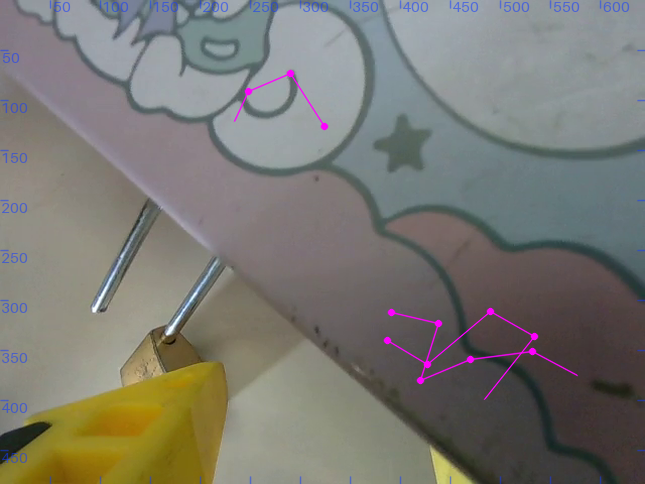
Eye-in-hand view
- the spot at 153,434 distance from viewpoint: 6.2 centimeters
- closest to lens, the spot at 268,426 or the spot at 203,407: the spot at 203,407
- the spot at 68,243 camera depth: 16.1 centimeters
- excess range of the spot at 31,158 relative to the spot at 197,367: 8.9 centimeters
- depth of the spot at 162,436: 6.2 centimeters
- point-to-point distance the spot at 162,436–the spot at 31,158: 17.0 centimeters
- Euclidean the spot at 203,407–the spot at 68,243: 11.9 centimeters
